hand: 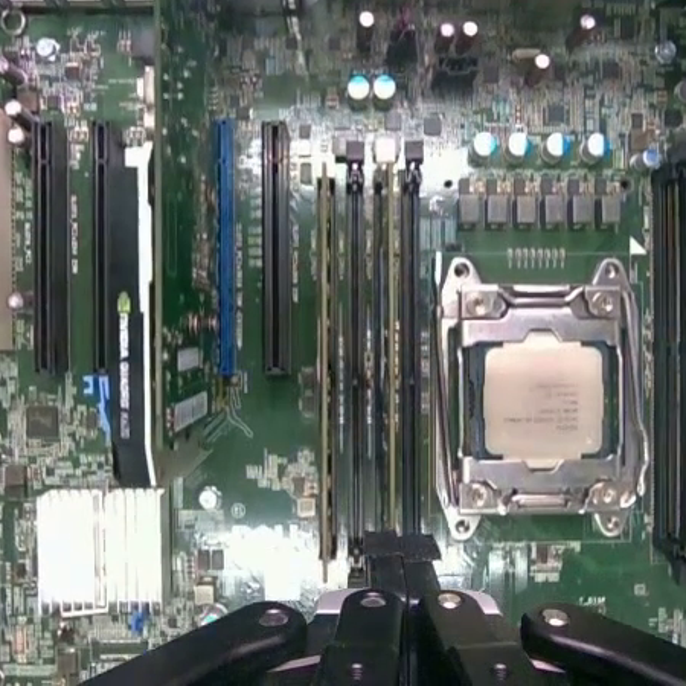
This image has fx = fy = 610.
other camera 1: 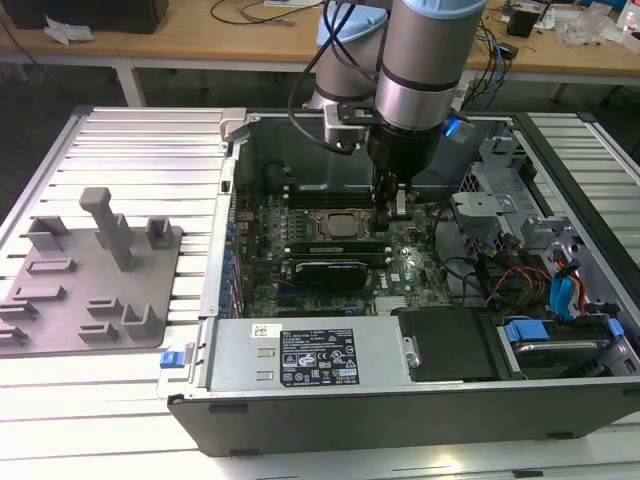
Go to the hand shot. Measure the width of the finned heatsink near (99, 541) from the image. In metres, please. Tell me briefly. That'd be about 0.044 m.
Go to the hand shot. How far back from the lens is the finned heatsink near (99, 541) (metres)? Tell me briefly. Looks like 0.211 m.
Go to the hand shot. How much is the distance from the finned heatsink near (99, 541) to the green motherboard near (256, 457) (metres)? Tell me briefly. Straight line: 0.061 m.
